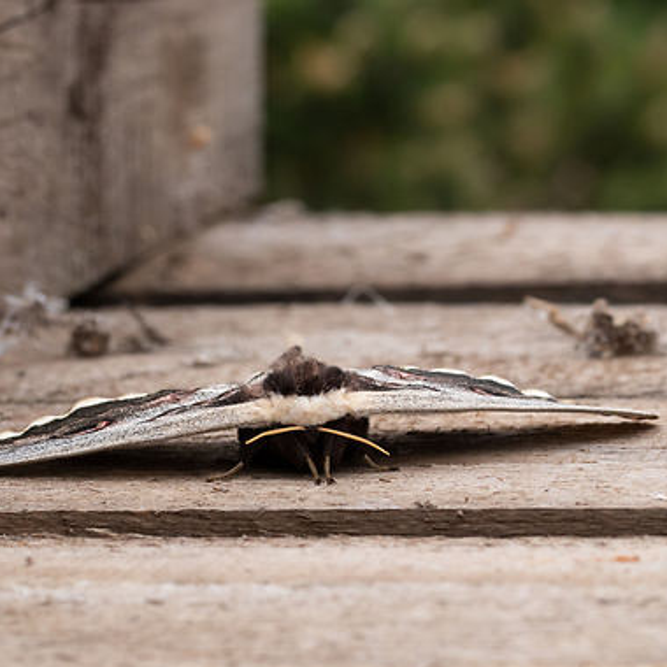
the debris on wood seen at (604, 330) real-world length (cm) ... 2.8
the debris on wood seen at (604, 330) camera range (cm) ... 41.5
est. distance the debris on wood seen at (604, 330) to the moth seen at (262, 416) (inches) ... 4.2
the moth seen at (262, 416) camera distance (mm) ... 339
